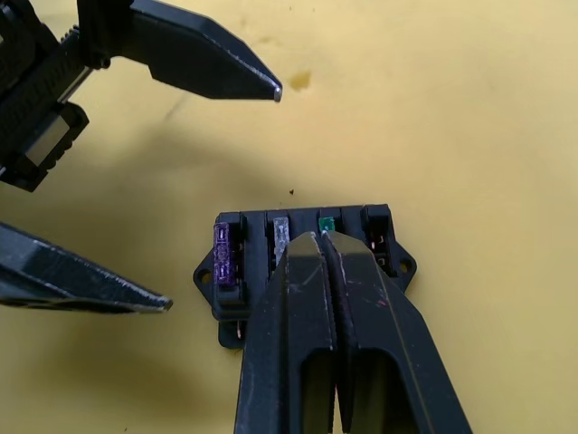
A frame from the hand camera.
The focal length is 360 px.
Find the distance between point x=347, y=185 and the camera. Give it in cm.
14.9
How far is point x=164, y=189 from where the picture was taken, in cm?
15.3
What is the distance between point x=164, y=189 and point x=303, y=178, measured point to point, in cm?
6.0
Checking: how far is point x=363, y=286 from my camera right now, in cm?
6.8
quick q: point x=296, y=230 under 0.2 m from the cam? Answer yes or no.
yes
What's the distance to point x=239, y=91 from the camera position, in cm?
12.3
